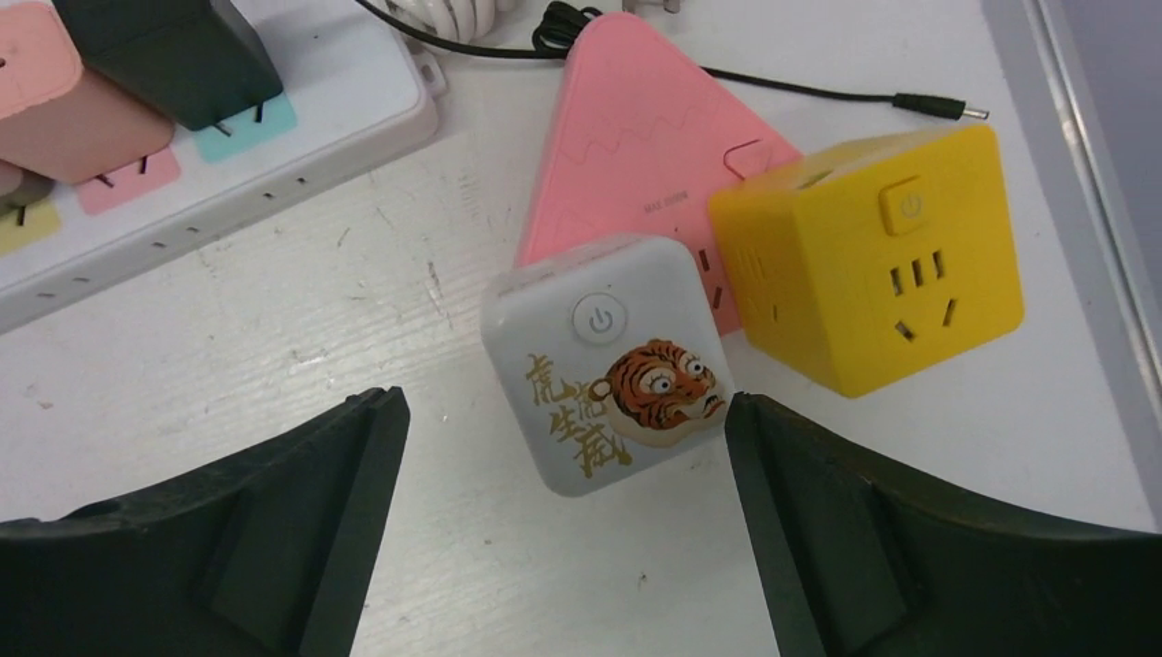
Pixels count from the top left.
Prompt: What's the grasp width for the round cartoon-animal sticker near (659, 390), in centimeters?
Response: That'd be about 2.9 cm.

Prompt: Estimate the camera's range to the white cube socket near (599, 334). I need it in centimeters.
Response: The depth is 14.4 cm.

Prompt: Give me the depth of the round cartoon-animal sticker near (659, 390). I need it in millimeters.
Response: Its depth is about 151 mm.

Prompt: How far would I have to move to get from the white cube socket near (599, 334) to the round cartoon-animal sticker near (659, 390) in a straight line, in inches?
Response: That's roughly 0.9 in.

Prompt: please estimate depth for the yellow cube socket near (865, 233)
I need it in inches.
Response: Somewhere near 5.9 in.

